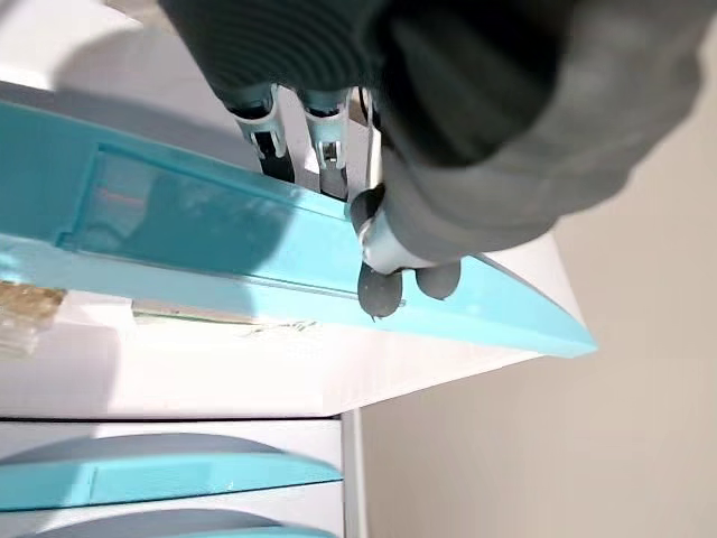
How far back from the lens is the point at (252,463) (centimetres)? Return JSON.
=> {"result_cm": 37.3}
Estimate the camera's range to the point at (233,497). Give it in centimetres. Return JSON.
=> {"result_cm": 35.6}
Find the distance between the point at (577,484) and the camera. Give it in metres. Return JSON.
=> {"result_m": 0.467}
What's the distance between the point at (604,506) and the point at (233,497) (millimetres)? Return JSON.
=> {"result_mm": 450}
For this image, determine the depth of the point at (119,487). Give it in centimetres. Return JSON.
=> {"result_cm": 31.7}
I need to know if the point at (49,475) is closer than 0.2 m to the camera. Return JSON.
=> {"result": false}
